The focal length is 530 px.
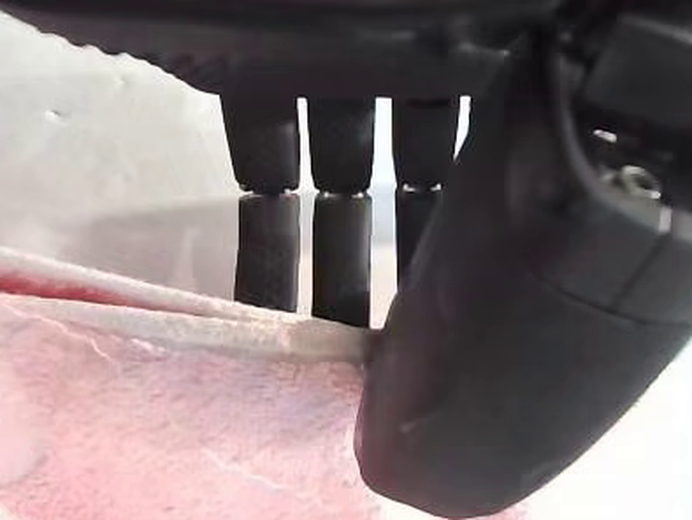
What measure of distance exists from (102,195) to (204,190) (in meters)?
0.038

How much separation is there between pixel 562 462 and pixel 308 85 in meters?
0.066

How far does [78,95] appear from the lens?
21.3cm

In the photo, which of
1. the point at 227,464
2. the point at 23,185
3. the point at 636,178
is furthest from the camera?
the point at 23,185

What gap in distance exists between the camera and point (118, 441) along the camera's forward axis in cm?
16.1

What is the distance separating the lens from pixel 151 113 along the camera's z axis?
0.703ft

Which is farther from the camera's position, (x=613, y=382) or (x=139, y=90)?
(x=139, y=90)

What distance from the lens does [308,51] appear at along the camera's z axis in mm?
61

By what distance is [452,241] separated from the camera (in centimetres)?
6.2

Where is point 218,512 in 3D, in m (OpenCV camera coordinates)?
(-0.035, 0.070, 0.153)

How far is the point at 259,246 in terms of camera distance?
5.49 inches

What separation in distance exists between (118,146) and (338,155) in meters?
0.117

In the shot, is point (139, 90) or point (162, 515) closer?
point (162, 515)

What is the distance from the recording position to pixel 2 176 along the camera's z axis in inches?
8.35

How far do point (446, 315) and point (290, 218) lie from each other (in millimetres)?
83

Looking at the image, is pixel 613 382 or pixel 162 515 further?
pixel 162 515

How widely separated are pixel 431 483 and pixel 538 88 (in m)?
0.062

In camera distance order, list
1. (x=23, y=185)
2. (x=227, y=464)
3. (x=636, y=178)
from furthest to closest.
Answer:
(x=23, y=185)
(x=227, y=464)
(x=636, y=178)

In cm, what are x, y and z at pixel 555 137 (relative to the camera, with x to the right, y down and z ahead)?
(2.0, -1.1, 4.8)

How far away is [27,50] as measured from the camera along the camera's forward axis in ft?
0.698

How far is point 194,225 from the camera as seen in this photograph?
0.214m

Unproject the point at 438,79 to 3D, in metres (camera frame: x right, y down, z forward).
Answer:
(0.013, -0.025, 0.071)

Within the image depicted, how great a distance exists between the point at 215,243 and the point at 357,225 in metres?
0.092
